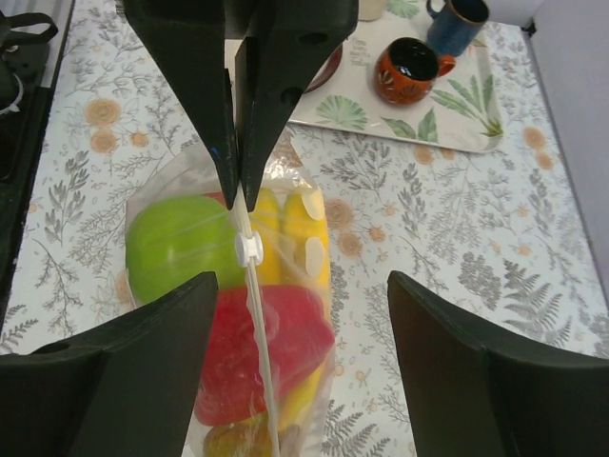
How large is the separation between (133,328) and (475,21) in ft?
2.003

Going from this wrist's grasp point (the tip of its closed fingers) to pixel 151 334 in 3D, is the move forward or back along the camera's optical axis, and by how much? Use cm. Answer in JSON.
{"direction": "back", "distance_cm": 6.1}

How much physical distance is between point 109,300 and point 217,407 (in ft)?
0.769

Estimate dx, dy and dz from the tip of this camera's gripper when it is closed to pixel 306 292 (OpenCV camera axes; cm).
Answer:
(0.3, 1.8, 8.4)

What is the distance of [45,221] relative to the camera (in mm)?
385

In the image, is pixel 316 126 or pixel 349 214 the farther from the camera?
pixel 316 126

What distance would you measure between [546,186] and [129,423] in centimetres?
61.6

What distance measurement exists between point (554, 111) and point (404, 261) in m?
0.405

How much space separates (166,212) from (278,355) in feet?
0.353

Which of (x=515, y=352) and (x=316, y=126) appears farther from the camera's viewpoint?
(x=316, y=126)

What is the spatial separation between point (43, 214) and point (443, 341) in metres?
0.429

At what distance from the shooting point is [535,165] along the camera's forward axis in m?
0.551

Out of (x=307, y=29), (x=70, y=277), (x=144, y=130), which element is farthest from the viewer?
(x=144, y=130)

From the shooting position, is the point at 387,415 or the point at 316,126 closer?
the point at 387,415

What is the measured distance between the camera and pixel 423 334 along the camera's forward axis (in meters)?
0.105

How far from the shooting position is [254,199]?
0.179m

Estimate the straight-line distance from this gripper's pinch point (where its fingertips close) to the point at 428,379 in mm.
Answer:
63

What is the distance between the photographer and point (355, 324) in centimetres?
41.5

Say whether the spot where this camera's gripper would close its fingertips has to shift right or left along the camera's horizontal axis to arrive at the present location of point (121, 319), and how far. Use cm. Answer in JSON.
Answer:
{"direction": "left", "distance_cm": 4.5}

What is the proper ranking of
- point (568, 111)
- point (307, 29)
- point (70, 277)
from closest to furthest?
point (307, 29)
point (70, 277)
point (568, 111)

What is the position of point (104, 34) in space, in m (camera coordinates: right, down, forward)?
(-0.258, -0.254, 0.475)

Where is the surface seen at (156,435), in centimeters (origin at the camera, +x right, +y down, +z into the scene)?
(-3.6, 5.0, 9.1)

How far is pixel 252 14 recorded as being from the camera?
0.118 metres

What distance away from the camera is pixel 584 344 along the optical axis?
0.466 m

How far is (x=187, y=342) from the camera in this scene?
114mm

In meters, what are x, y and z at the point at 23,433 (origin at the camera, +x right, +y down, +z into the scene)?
(-0.041, 0.029, 0.053)

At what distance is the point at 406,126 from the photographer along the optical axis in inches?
20.38
